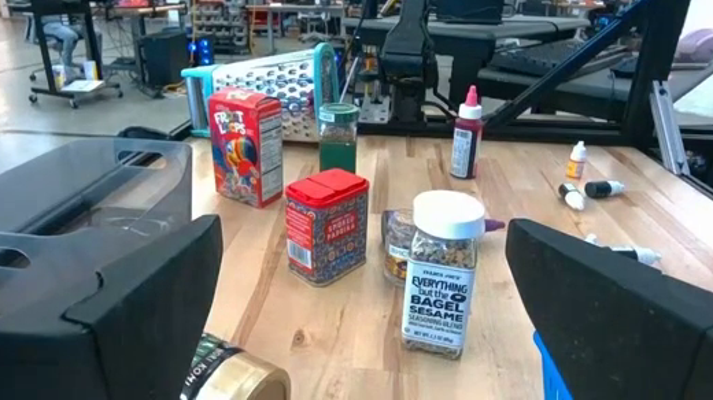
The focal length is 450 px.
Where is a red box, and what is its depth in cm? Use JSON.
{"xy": [325, 225], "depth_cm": 38.1}
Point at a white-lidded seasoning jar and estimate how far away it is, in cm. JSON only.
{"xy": [439, 269], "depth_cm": 30.3}
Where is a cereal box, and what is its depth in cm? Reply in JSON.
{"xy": [247, 145], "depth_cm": 51.6}
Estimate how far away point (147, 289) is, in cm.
7.2
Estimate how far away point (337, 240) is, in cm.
39.8
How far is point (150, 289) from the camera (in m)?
0.073
